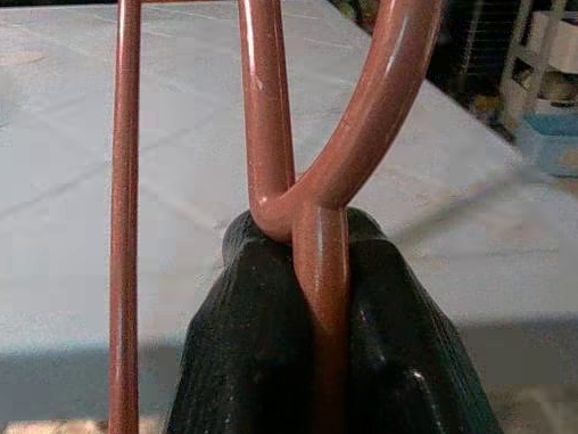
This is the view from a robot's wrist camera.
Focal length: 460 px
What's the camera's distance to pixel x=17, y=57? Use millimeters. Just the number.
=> 459
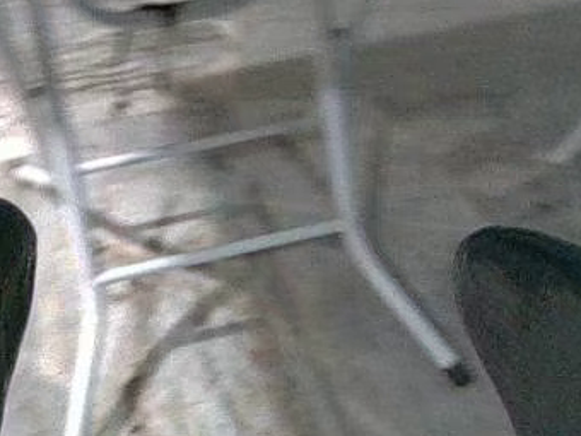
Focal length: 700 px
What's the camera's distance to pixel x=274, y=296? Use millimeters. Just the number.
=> 977
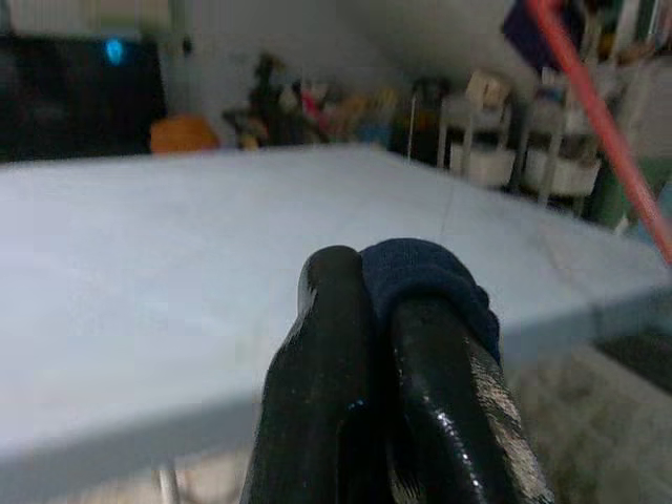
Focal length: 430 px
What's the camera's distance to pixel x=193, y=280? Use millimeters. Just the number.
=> 340
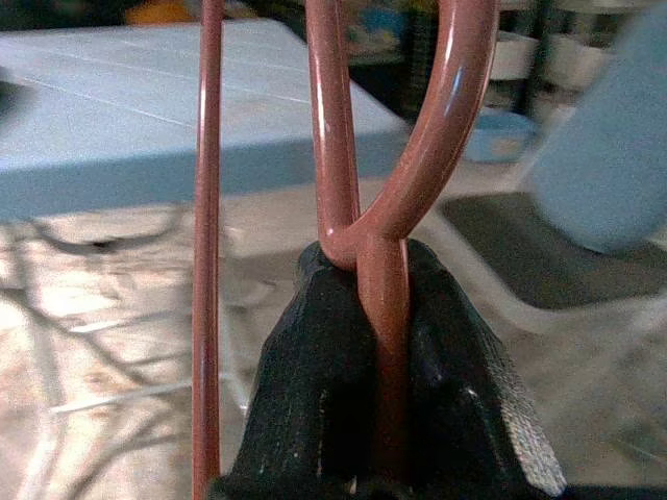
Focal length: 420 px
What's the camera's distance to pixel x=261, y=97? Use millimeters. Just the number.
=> 382
